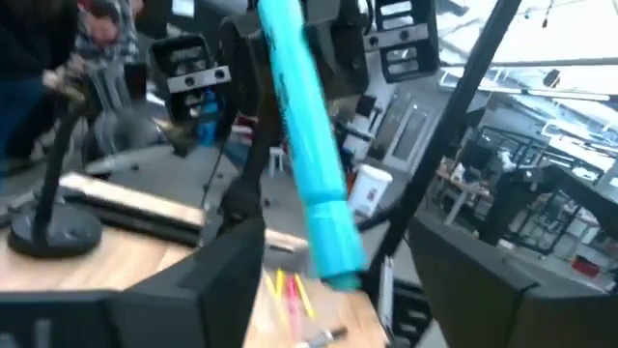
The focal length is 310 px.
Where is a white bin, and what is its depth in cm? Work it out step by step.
Location: (372, 182)
Opposite edges: (353, 186), (381, 196)
Size in pixels = sqrt((381 - 353)^2 + (196 - 186)^2) = 30 px
True size: about 37.6 cm
Depth = focal length * true size / size in pixels = 310 * 37.6 / 30 = 388.5 cm
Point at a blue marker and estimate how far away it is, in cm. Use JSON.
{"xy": [335, 242], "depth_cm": 9.4}
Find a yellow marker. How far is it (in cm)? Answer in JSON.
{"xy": [307, 305], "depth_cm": 62.8}
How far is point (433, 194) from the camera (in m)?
5.27
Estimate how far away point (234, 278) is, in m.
0.07
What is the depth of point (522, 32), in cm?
396.1
